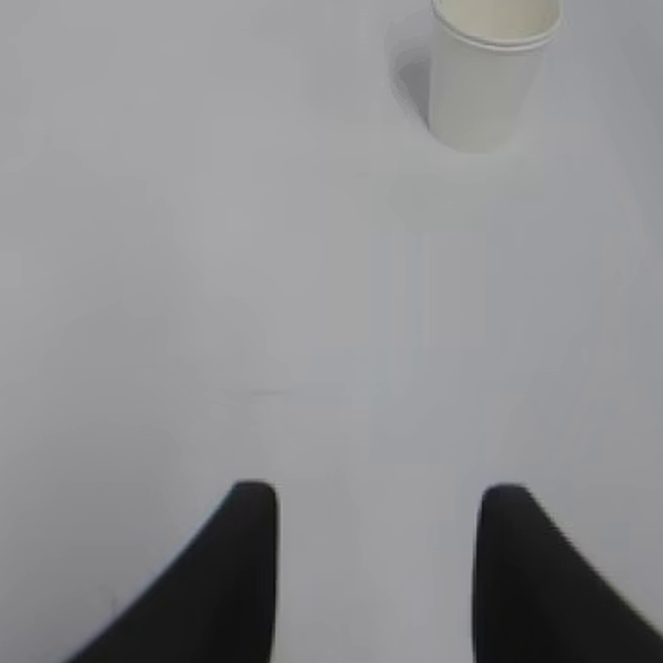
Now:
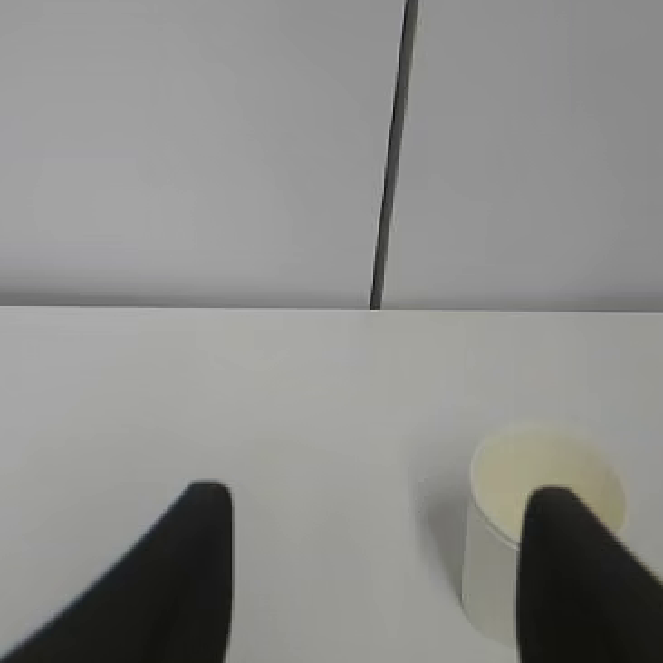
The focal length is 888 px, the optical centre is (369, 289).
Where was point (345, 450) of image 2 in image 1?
[328, 29]
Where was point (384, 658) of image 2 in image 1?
[364, 158]
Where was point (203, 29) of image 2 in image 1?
out of view
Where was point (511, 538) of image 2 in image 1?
[465, 33]
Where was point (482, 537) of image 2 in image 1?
[442, 41]
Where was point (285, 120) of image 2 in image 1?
out of view
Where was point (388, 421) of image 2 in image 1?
[365, 9]
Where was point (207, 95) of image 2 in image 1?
out of view
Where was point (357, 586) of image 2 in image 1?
[341, 116]
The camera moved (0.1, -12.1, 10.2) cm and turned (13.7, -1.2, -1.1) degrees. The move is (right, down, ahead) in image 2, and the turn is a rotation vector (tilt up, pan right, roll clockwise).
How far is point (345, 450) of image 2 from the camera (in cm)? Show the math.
Same point in image 1: (328, 29)
Lens distortion: small
Corrected for the turn = (328, 29) rotated by (-13.7, 1.2, 1.1) degrees = (351, 248)
Disparity in y = 248 - 450 = -202 px
Pixels from centre = 248 - 289 = -41 px
Depth = (focal length * move down - pixels from centre * move ahead) / disparity = (888 * (-12.1) - (-41) * 10.2) / (-202) = (-10744.8 - (-418.2)) / (-202) = -10326.6 / (-202) = 51.1 cm
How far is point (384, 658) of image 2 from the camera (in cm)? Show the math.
Same point in image 1: (364, 158)
Lens distortion: small
Corrected for the turn = (364, 158) rotated by (-13.7, 1.2, 1.1) degrees = (383, 372)
Disparity in y = 372 - 658 = -286 px
Pixels from centre = 372 - 289 = 83 px
Depth = (focal length * move down - pixels from centre * move ahead) / disparity = (888 * (-12.1) - 83 * 10.2) / (-286) = (-10744.8 - 846.6) / (-286) = -11591.4 / (-286) = 40.5 cm
